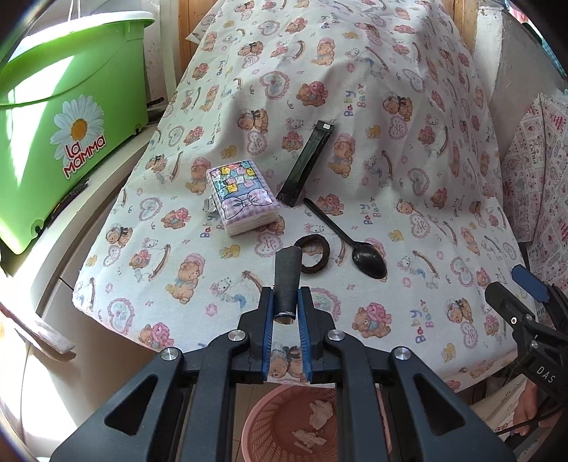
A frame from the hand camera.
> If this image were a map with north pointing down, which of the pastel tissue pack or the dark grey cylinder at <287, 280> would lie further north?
the dark grey cylinder
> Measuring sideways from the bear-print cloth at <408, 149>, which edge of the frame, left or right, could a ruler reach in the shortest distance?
right
